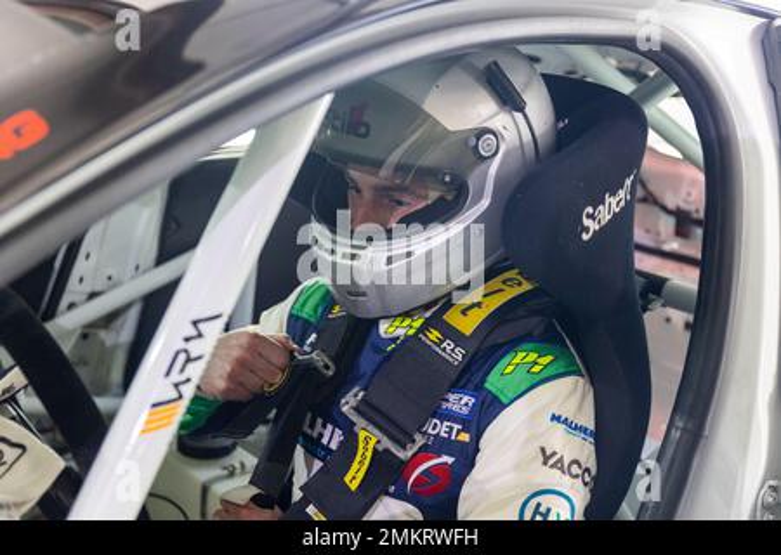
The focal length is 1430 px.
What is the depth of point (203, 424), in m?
1.774
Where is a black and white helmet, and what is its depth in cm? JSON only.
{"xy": [424, 177], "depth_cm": 159.5}
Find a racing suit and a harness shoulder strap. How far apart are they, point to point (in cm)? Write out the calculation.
Racing suit: pixel (471, 429), depth: about 154.8 cm
Harness shoulder strap: pixel (413, 394), depth: about 154.4 cm
Offset across the image: about 7.3 cm
Depth offset = 154.8 - 154.4 = 0.4 cm
Straight-line distance = sqrt(offset across the image^2 + depth offset^2) = sqrt(7.3^2 + 0.4^2) = 7.3 cm
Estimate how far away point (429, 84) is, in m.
1.565
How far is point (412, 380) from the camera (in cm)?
155.1
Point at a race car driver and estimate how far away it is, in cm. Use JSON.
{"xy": [419, 188], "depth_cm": 159.9}
